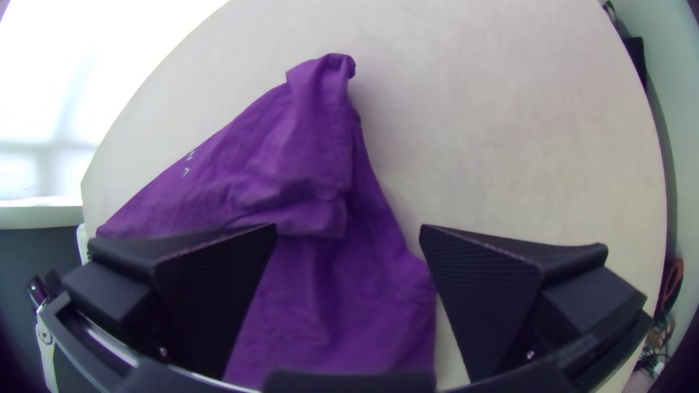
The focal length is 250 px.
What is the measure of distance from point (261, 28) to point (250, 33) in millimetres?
15

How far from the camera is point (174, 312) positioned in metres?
0.04

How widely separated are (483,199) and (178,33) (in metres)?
0.43

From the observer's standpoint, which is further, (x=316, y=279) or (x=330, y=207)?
(x=316, y=279)

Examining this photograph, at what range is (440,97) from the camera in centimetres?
16.3

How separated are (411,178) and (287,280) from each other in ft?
0.40

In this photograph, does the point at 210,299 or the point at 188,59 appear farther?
the point at 188,59

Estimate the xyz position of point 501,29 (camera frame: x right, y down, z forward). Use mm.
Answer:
(119, -108, 148)

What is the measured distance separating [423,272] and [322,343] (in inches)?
4.11

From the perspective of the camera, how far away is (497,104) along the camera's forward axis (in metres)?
0.15

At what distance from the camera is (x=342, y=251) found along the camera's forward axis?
0.17 metres

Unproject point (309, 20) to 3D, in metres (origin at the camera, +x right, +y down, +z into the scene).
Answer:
(-0.036, -0.132, 0.197)

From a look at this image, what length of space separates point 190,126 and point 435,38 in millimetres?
259

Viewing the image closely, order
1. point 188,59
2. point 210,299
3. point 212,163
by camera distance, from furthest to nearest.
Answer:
point 188,59 → point 212,163 → point 210,299

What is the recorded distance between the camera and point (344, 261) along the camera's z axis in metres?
0.17

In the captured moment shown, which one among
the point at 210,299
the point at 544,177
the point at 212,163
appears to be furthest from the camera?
the point at 212,163

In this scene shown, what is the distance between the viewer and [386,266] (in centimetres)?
16.2

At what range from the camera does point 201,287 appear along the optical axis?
0.182 ft

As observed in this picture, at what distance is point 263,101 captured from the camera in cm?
16.2

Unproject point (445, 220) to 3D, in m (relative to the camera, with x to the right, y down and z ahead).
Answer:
(0.065, 0.036, 0.159)

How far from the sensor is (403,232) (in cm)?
16.7

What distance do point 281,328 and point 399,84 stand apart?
0.22m

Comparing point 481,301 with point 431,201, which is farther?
point 431,201
